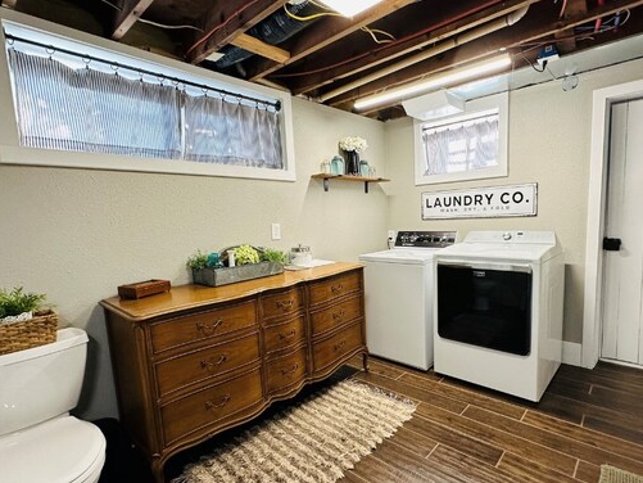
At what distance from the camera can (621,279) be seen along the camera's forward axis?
2.34 metres

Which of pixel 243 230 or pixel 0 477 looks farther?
pixel 243 230

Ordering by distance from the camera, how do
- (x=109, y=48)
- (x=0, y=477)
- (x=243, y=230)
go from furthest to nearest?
(x=243, y=230)
(x=109, y=48)
(x=0, y=477)

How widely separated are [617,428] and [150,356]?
2.57 metres

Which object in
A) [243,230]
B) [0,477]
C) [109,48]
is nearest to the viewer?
[0,477]

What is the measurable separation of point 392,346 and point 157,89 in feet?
8.35

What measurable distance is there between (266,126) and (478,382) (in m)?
2.55

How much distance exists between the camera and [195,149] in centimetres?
239

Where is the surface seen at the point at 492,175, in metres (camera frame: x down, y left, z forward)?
(-0.59, -1.53, 2.81)

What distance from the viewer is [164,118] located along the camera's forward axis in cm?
228

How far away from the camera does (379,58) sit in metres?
2.19

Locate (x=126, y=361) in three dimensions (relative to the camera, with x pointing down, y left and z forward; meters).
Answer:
(0.60, 0.95, 1.72)

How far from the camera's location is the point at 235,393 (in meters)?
1.82

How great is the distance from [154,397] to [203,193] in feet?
4.24

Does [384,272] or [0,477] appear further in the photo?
[384,272]

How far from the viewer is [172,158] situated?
7.49 feet

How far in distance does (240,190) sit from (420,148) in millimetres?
1884

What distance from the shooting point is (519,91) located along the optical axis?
2619mm

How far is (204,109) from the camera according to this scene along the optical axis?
8.01 feet

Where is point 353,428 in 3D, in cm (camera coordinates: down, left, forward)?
(115, -21, 195)

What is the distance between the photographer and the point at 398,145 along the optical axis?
11.6 feet

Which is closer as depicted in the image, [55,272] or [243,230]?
[55,272]

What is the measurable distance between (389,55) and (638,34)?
5.22 feet
